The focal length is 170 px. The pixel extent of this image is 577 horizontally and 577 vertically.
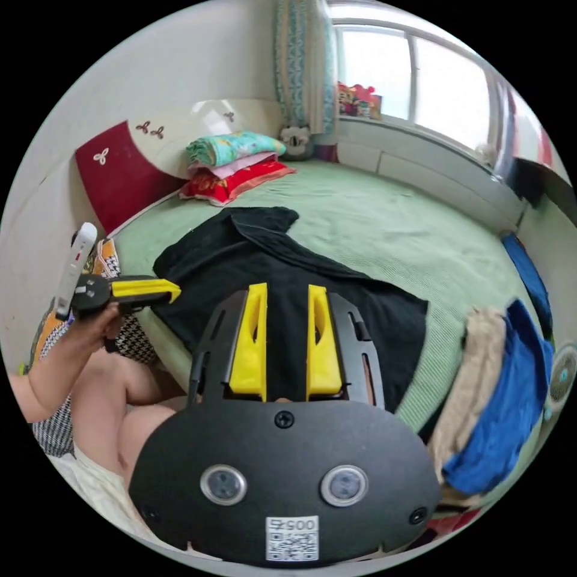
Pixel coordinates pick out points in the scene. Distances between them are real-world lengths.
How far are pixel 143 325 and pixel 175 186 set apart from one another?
34.89 inches

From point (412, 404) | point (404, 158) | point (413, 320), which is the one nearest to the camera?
point (412, 404)

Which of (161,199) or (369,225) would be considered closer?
(369,225)

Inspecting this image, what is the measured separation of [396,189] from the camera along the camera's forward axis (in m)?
0.909

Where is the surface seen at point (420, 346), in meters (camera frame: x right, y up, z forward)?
(0.263, -0.111, 0.270)

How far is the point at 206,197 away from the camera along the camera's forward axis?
743mm

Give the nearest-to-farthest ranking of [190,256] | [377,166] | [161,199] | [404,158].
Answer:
[190,256] → [161,199] → [404,158] → [377,166]

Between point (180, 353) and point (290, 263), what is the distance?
1.099 feet

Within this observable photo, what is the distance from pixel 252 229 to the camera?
452 mm

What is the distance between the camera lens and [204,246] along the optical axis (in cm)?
42.7

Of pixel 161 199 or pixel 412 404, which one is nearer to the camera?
pixel 412 404

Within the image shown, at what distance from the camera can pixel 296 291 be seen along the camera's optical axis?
364 millimetres

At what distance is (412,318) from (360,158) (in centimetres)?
151.8

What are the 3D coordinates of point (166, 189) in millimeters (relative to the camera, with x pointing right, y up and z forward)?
(-742, 609, 731)

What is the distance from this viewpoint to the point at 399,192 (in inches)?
34.19

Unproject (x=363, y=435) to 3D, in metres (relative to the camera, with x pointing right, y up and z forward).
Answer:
(0.024, -0.047, 0.039)

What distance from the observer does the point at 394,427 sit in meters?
0.040

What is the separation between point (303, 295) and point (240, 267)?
0.171 meters

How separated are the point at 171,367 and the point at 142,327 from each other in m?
0.177

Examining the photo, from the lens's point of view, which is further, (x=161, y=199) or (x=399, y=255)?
(x=161, y=199)

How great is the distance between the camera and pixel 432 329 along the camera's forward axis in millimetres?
289

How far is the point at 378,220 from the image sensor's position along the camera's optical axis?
22.71 inches

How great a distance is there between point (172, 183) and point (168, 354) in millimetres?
999
